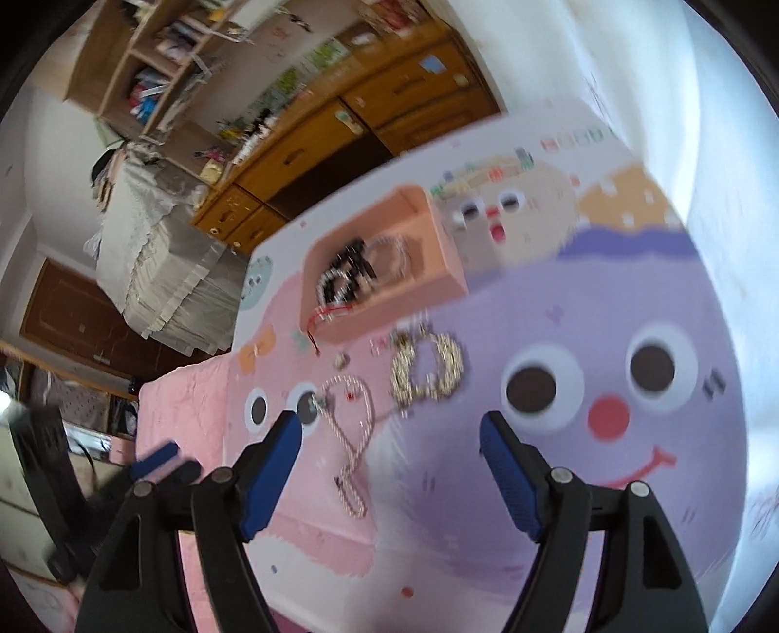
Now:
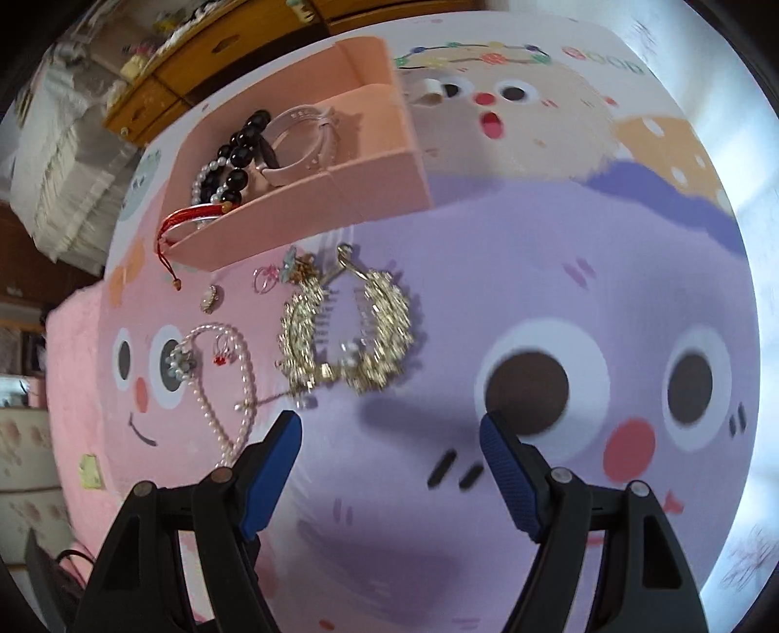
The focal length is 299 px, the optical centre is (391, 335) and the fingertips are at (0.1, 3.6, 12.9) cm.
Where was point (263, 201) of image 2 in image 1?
[379, 303]
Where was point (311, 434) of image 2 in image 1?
[409, 433]
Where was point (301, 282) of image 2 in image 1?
[401, 347]
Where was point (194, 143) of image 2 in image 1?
[313, 260]
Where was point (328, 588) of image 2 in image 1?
[413, 549]
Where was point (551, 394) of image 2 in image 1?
[544, 388]
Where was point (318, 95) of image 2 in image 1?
[391, 223]
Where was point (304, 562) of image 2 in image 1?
[398, 527]
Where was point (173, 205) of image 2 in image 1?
[309, 303]
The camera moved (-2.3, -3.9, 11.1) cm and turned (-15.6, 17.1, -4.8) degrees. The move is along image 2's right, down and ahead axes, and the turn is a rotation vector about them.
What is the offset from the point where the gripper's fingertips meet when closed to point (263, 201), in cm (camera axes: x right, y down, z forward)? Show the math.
In image 1: (379, 303)
Lens distortion: too large to triangulate
Depth by eye ≈ 11.8 cm
Right of the camera ≈ -5.9 cm
Down from the camera ≈ -6.2 cm
Offset = (right, down, depth) - fingertips = (-5.9, -6.2, 11.8) - (0.1, 3.6, 12.9) = (-6.0, -9.8, -1.1) cm
Is that point where the fingertips would close? no
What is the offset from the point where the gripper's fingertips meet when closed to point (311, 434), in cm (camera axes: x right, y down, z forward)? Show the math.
In image 1: (409, 433)
Lens distortion: small
With the camera's turn undone = (409, 433) rotated by (15.6, -17.1, 4.8) degrees = (314, 347)
Parallax in y = 347 - 434 = -87 px
Pixels from centre = 347 - 335 = 12 px
Depth = (focal length × move down - pixels from centre × move ahead) / parallax = (299 × (-3.9) - 12 × 11.1) / (-87) = (-1166.1 - 133.2) / (-87) = -1299.3 / (-87) = 14.9 cm
Right of the camera ≈ -4.3 cm
Down from the camera ≈ 5.3 cm
Offset = (right, down, depth) - fingertips = (-4.3, 5.3, 14.9) - (0.1, 3.6, 12.9) = (-4.4, 1.7, 2.0) cm
Is that point where the fingertips would close? no
